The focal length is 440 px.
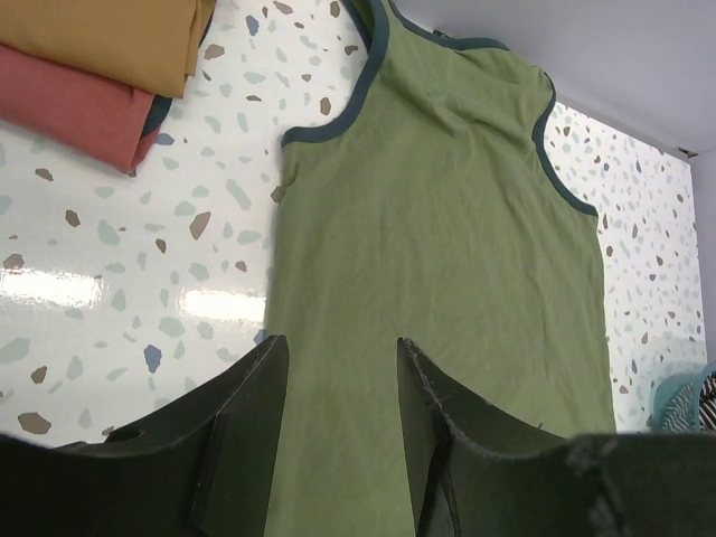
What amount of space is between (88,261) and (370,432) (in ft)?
0.94

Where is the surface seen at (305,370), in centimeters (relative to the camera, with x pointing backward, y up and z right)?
(-39.9, -9.0, -5.4)

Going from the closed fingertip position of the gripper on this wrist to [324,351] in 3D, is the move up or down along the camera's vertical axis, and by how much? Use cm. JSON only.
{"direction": "down", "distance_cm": 5.0}

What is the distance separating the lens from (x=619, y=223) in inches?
26.21

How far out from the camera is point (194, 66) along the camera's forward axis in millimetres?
365

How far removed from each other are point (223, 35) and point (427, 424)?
1.443ft

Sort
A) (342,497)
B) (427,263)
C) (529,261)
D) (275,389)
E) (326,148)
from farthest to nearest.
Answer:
(529,261), (427,263), (326,148), (342,497), (275,389)

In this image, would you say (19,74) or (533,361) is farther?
(533,361)

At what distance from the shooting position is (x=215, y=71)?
1.318 feet

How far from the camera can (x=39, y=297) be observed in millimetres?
315

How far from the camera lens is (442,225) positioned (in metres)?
0.50

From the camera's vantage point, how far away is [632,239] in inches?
26.59

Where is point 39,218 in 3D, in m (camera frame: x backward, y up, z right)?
(-0.322, 0.040, -0.243)

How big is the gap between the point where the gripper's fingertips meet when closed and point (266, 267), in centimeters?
26.4

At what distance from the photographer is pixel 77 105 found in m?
0.32

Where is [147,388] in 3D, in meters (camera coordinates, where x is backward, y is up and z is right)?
(-0.339, -0.091, -0.171)

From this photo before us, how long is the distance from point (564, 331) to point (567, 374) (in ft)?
0.18

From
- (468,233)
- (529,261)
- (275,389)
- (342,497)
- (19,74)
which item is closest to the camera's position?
(275,389)

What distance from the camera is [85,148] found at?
0.32 m

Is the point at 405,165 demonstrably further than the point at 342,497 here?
Yes

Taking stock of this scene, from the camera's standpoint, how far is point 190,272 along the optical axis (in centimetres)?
36.7

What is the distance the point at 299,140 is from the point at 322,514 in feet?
1.15

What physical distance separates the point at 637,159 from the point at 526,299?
1.233ft

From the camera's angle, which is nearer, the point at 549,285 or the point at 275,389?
the point at 275,389

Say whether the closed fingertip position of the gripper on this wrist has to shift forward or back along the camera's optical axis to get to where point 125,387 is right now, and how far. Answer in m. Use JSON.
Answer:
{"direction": "forward", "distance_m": 0.184}

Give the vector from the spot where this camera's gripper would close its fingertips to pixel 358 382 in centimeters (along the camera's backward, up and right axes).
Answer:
(-27.4, -8.2, 0.2)
